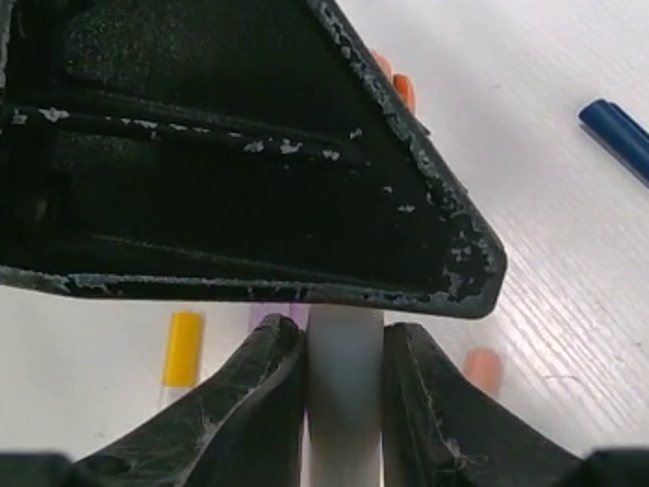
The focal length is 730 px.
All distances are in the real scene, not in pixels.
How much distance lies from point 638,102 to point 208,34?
220 mm

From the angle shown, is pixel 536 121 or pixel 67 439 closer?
pixel 536 121

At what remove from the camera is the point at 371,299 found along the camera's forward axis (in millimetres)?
118

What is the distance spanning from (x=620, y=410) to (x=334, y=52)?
198mm

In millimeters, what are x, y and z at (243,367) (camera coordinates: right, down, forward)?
(-12, 19, 112)

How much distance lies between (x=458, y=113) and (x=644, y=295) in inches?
3.94

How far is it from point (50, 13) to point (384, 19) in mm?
234

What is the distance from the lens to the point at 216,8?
0.10 metres

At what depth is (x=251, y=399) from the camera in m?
0.10

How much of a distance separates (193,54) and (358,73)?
24 mm

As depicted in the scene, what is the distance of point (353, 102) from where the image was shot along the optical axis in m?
0.11

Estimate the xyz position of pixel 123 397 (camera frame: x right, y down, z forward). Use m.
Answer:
(-0.083, 0.064, 0.305)

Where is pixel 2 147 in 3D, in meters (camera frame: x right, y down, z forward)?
(-0.041, -0.012, 0.095)

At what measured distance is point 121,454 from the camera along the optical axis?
3.19 inches

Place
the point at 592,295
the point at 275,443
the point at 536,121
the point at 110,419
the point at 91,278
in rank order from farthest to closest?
the point at 110,419
the point at 536,121
the point at 592,295
the point at 91,278
the point at 275,443

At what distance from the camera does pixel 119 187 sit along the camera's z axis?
10.7 cm

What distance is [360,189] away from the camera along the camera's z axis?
0.371 ft

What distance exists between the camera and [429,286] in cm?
12.0

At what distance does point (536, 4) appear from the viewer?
0.29 meters

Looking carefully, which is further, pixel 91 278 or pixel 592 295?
pixel 592 295

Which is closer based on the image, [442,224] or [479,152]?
[442,224]

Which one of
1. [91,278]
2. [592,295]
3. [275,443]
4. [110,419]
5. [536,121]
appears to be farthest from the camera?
[110,419]
